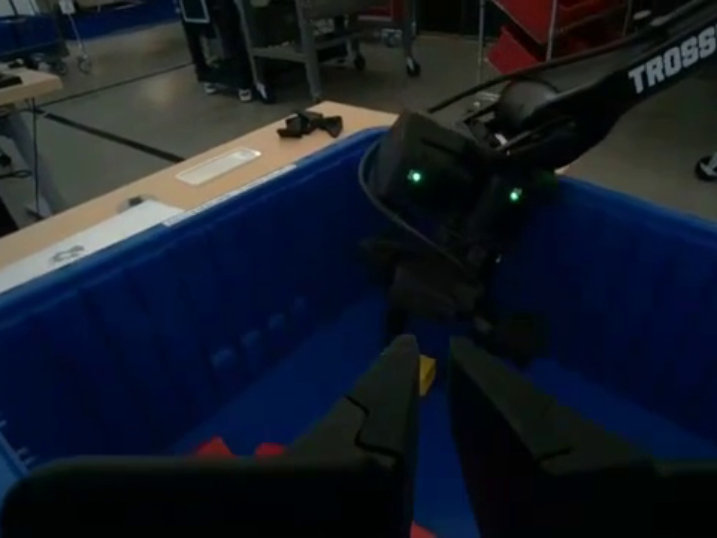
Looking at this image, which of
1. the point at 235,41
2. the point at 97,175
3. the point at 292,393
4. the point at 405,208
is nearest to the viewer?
the point at 405,208

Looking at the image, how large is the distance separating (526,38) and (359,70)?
1.585m

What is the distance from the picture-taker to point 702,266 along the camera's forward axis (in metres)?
0.355

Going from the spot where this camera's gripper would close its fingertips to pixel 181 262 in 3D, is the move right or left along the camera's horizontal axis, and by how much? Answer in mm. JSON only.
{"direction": "left", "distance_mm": 153}

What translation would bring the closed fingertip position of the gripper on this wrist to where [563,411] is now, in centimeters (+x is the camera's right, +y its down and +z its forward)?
(1.2, 0.1, -4.0)

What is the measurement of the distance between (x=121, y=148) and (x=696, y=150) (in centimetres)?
330.5

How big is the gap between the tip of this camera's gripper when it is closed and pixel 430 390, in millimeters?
395

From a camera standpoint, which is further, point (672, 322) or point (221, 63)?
point (221, 63)

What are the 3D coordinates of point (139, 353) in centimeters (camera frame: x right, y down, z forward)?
(-16.9, 6.6, 38.6)

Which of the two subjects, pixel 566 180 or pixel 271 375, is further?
pixel 271 375

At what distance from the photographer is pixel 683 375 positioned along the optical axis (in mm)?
405

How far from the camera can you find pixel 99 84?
418.5 cm

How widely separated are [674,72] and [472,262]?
20.2cm

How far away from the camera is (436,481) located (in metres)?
0.411

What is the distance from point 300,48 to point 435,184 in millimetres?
3265

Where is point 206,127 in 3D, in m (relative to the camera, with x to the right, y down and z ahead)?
(-0.976, -0.915, 3.213)

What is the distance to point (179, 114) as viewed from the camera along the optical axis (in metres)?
3.491

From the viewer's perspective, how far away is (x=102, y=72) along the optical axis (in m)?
4.440

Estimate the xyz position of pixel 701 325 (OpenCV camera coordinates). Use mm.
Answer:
(284, 46, 377)

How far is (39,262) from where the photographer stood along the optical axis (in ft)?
2.565

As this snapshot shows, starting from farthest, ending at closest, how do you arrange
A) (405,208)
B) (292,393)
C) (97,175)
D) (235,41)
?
(235,41), (97,175), (292,393), (405,208)

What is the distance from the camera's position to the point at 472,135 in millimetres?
364

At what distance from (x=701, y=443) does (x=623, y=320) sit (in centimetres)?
12.7

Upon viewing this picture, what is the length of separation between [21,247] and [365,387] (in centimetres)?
94.3

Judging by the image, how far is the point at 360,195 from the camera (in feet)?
1.683

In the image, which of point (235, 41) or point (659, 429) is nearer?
point (659, 429)

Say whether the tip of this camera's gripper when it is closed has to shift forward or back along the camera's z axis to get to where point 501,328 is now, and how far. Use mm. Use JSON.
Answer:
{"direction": "forward", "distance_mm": 283}
